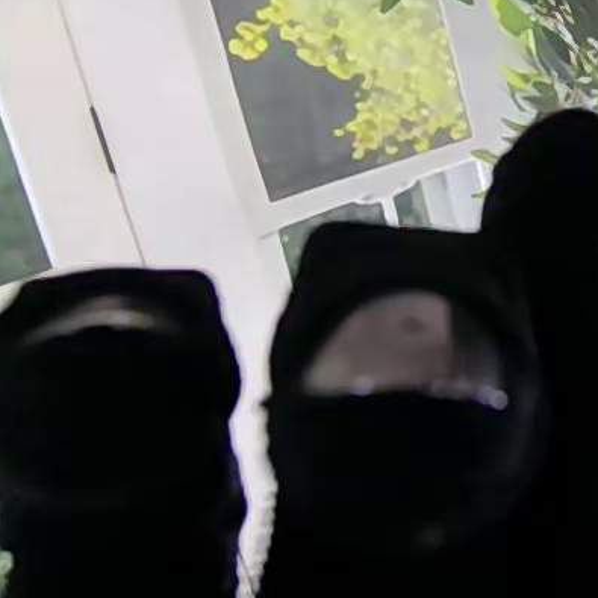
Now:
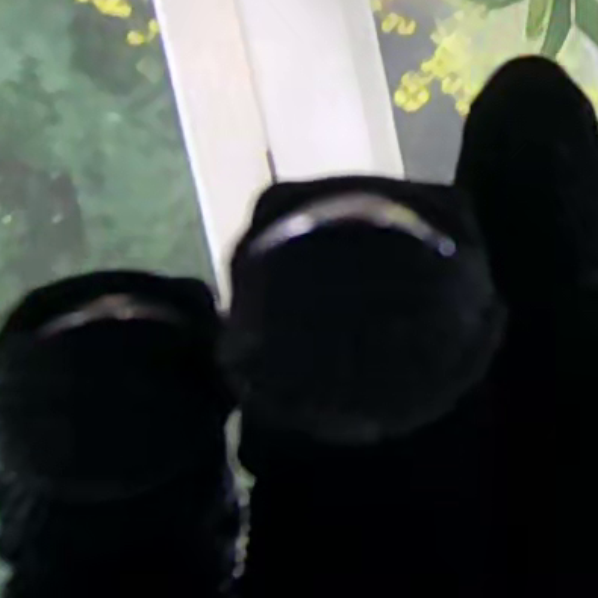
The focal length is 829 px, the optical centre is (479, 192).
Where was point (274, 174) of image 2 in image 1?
[101, 134]
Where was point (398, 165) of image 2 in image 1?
[238, 118]
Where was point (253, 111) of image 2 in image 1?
[71, 66]
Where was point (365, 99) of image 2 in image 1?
[197, 50]
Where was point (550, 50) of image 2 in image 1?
out of view
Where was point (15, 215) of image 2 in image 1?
out of view
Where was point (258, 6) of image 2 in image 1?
out of view
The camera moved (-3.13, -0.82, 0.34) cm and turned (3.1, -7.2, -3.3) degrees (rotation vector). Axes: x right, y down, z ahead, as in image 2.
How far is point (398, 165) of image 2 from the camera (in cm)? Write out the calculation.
Match in image 1: (238, 118)
Lens distortion: small
With the camera's turn undone = (238, 118) rotated by (-3.1, 7.2, 3.3) degrees = (351, 154)
Shift in x = 351 − 398 = -47 px
Pixels from centre = 351 − 479 = -128 px
Depth = (focal length × move right − pixels from centre × move ahead) / shift = (829 × (-3.13) − (-128) × 0.34) / (-47) = (-2594.77 − (-43.52)) / (-47) = -2551.25 / (-47) = 54.3 cm
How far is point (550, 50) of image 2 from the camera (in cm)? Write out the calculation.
Match in image 1: out of view, so can't triangulate
Depth by eye ≈ 63.9 cm
